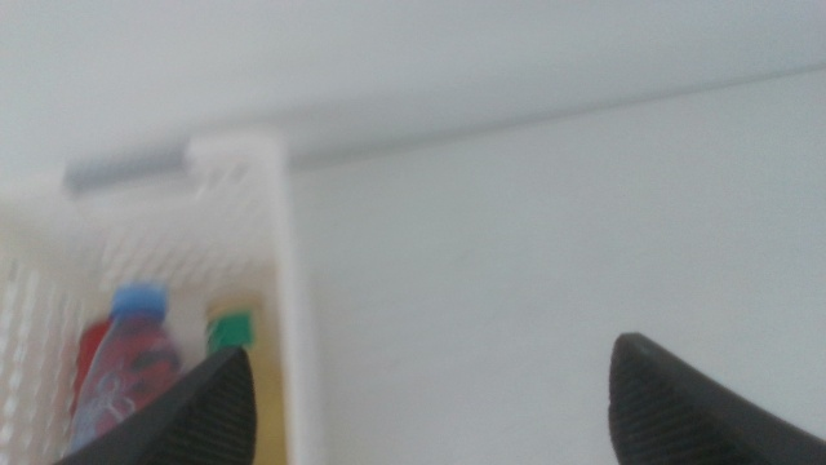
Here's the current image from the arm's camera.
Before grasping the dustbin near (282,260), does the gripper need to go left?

yes

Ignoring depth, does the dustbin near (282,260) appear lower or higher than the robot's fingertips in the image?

higher

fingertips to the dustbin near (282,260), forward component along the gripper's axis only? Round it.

0.19 metres

